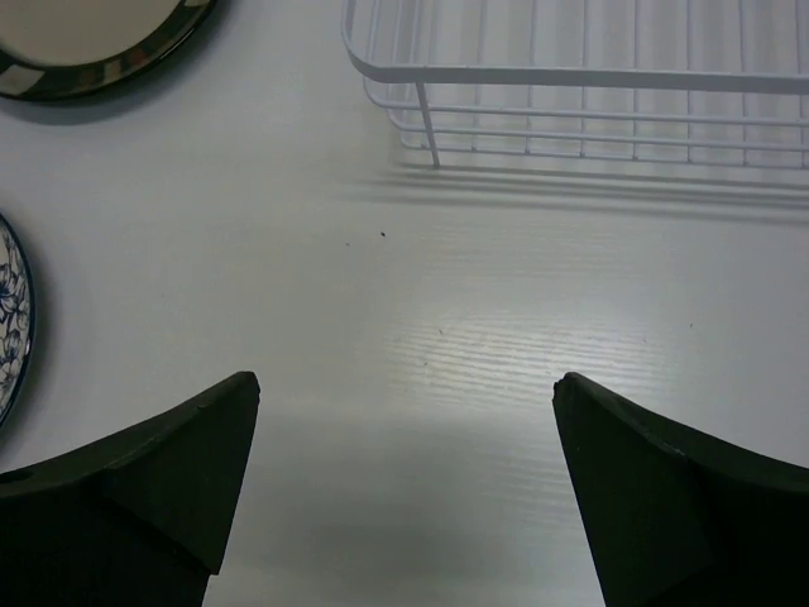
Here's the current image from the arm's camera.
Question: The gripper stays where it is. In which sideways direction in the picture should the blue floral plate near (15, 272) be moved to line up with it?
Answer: right

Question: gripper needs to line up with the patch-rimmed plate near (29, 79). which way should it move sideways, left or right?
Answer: left

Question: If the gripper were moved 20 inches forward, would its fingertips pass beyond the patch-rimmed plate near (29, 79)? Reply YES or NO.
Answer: YES

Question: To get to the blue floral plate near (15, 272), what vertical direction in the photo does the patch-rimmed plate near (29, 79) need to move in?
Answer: down

